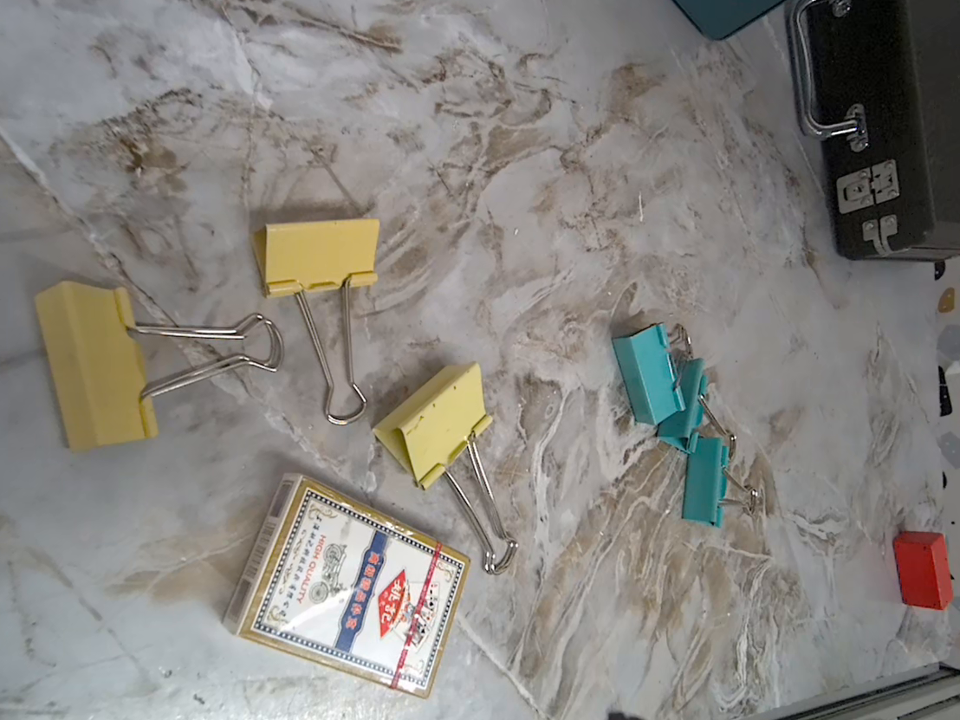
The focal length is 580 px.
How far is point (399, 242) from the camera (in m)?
0.27
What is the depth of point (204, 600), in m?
0.22
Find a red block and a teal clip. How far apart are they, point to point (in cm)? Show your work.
Red block: pixel (923, 553), depth ~ 51.8 cm
Teal clip: pixel (640, 350), depth ~ 32.6 cm
Difference across the image ~ 35.9 cm
Depth difference = 51.8 - 32.6 = 19.2 cm
Total distance = sqrt(difference across the image**2 + depth difference**2) = sqrt(35.9**2 + 19.2**2) = 40.7 cm
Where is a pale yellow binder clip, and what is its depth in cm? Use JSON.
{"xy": [432, 430], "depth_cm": 25.4}
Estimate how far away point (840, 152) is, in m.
0.48
